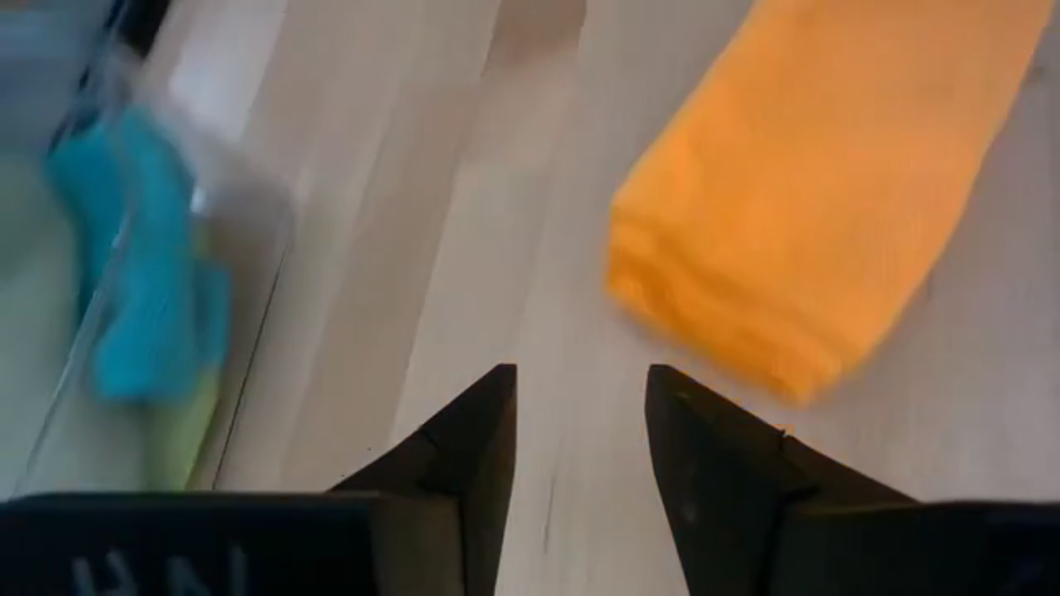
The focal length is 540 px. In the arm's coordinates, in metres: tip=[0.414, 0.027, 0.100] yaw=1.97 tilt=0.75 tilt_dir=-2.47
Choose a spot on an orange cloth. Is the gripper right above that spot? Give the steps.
Orange cloth: pixel (792, 196)
Where the gripper would land: (628, 448)
Error right in the picture ≈ 0.064 m
Error up in the picture ≈ 0.076 m
Picture right, in the arm's axes = (cos(yaw), sin(yaw)) = (cos(1.97), sin(1.97)) = (-0.389, 0.921)
Picture up, in the arm's axes = (-sin(yaw), cos(yaw)) = (-0.921, -0.389)
Move = error right × picture right + error up × picture up = 0.064 × (-0.389, 0.921) + 0.076 × (-0.921, -0.389) = (-0.095, 0.029) m
Goal = tip + move = (0.414, 0.027) + (-0.095, 0.029) = (0.319, 0.056) m
Length of the move = √((-0.095)² + 0.029²) = 0.099 m
Lined up (within 0.02 m)? 0.099 ≥ 0.02, so no
